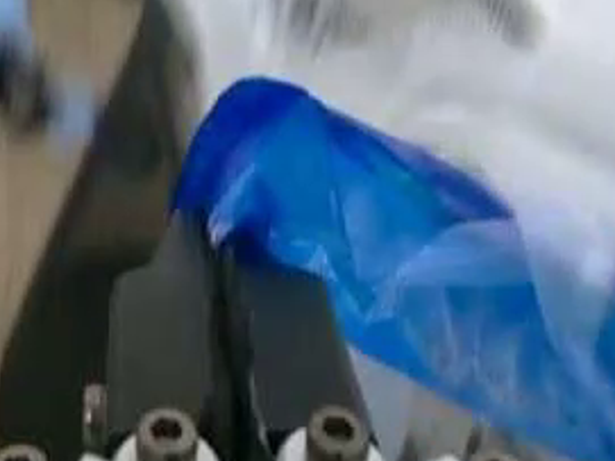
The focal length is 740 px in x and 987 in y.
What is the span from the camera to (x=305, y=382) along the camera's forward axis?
10.2 centimetres

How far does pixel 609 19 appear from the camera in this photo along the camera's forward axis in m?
0.768

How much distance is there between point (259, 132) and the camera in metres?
0.131

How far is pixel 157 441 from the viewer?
0.287 ft

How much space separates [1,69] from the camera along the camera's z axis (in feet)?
1.668

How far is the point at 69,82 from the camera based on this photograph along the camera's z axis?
0.547 metres

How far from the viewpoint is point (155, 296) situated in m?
0.113

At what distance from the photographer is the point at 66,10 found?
570 millimetres
